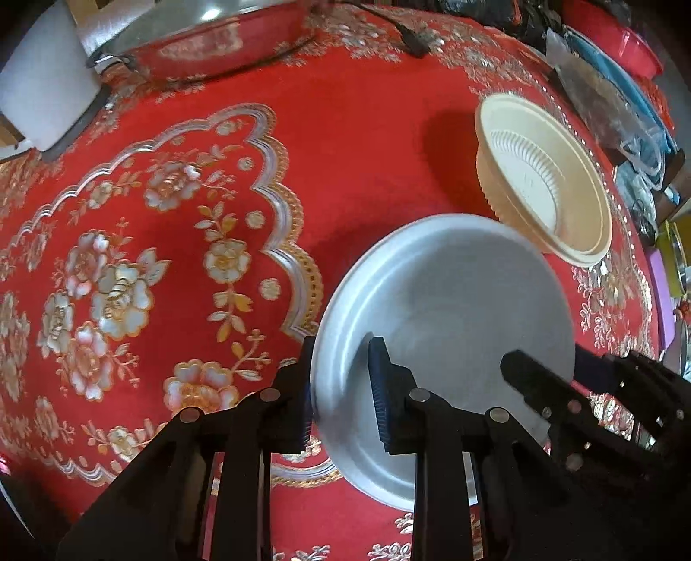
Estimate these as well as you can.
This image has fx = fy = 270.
I want to know how far the spot at (345, 501) is from the camera. (Unit: inches) Leave out the unit. Answer: 4.7
distance the spot at (345, 501) and the cream plastic bowl @ (549, 190)
(Unit: inches) Leave out the unit. Answer: 11.6
Does the silver metal plate @ (457, 310) appear closer to the camera than the cream plastic bowl @ (549, 190) in this picture? Reply YES or NO. Answer: YES.
In terms of depth, which comes first from the camera: the spot at (172, 244) or the spot at (392, 372)? Answer: spot at (392, 372)
How far is the spot at (332, 321) from where the picture was taken? (Unit: inches) Leave out the unit. Answer: 3.6
Would you say the spot at (202, 227) lies more than 10 inches from where the camera is? Reply YES or NO. Answer: NO.
Is the spot at (321, 306) in front of the spot at (468, 201), as seen from the camera? Reply YES or NO. Answer: YES.
